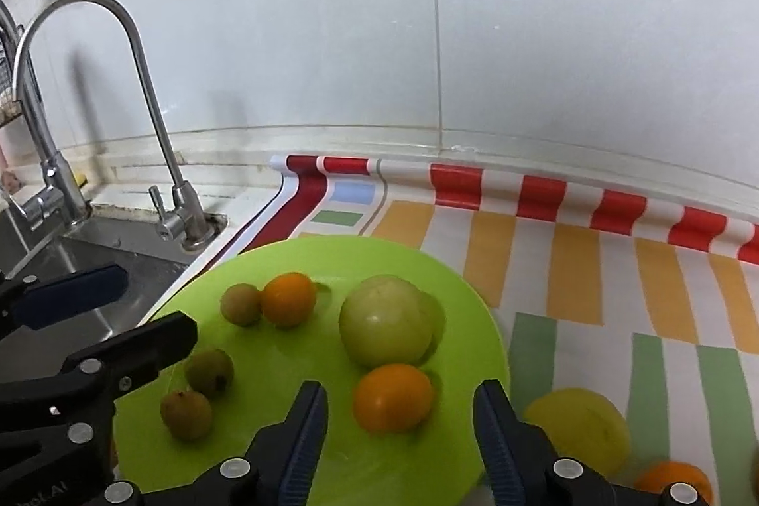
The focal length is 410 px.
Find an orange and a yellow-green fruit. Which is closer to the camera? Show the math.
Orange: at (396, 394), depth ≈ 17.6 cm
Yellow-green fruit: at (587, 430), depth ≈ 13.9 cm
Compare the depths: 13.9 < 17.6
Closer to the camera: yellow-green fruit
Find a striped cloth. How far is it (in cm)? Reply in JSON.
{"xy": [731, 337], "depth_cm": 21.2}
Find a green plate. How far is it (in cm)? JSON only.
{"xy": [381, 490], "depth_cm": 16.0}
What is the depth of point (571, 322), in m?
0.24
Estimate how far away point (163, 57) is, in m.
0.34
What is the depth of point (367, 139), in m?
0.35
